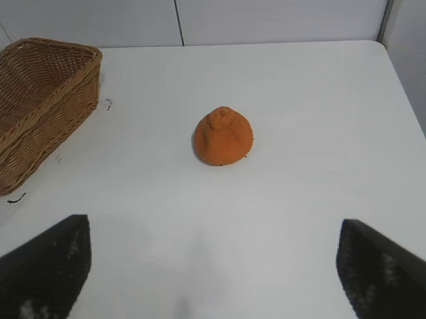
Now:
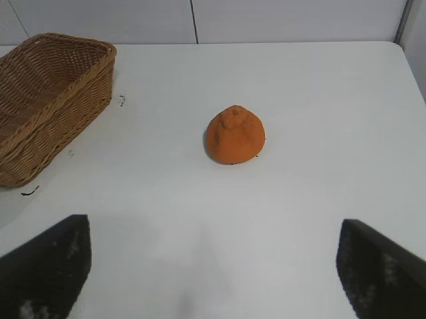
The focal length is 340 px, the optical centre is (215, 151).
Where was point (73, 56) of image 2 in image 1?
[58, 61]
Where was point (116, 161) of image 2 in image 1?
[104, 165]
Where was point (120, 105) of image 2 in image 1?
[107, 109]
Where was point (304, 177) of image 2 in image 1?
[293, 176]
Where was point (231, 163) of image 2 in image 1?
[221, 165]
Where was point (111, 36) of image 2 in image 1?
[96, 40]
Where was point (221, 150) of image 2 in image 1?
[210, 152]
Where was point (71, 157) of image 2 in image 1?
[58, 162]
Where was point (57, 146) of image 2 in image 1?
[44, 152]
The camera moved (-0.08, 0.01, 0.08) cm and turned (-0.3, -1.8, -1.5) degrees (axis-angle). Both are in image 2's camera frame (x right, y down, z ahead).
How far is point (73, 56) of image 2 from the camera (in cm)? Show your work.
Match in image 1: (58, 61)
Lens distortion: small
With the camera's turn undone = (58, 61) rotated by (0.3, 1.8, 1.5) degrees = (73, 56)
Parallax in x = 73 - 73 = 0 px, too small to triangulate
Depth by eye: about 58.4 cm
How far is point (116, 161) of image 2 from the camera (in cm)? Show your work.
Match in image 1: (104, 165)
Lens distortion: small
With the camera's turn undone = (104, 165) rotated by (0.3, 1.8, 1.5) degrees = (115, 160)
Parallax in x = 115 - 116 = -1 px, too small to triangulate
Depth by eye: about 49.1 cm
